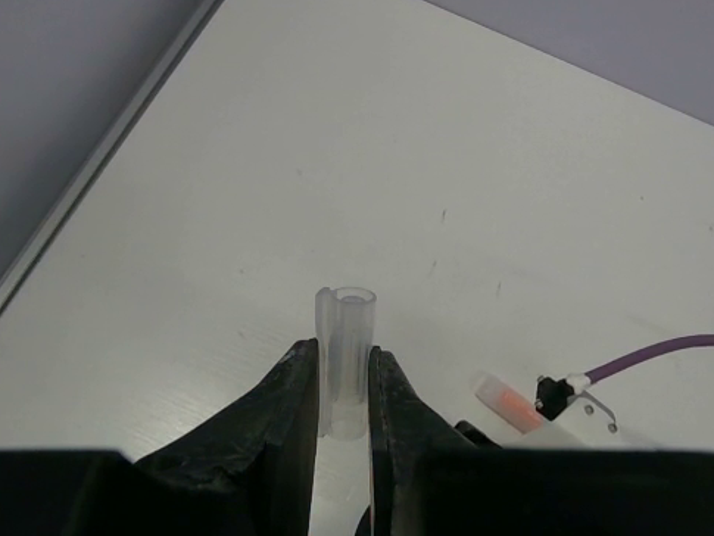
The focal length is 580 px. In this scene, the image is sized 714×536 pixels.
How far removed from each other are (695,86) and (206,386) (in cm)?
60.5

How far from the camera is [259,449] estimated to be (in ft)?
0.262

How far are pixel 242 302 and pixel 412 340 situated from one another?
0.148 m

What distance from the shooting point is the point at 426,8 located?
2.196 feet

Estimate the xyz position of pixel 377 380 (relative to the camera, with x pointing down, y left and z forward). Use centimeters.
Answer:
(2.2, -0.4, 11.5)

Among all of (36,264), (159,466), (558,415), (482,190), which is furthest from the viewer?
(482,190)

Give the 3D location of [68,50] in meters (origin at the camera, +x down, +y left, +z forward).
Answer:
(-0.176, 0.235, 0.479)

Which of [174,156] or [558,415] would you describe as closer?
[558,415]

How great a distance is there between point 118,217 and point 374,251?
224 mm

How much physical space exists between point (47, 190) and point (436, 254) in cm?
34.8

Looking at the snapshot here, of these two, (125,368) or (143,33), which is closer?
(125,368)

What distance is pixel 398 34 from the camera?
0.645 m

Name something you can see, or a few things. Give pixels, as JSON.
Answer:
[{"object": "clear cap", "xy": [346, 323]}]

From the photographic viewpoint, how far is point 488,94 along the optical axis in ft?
2.066

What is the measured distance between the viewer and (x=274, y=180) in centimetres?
54.0

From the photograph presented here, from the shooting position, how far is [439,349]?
49.6 centimetres

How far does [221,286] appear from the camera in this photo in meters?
0.488

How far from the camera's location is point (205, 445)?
8.1cm
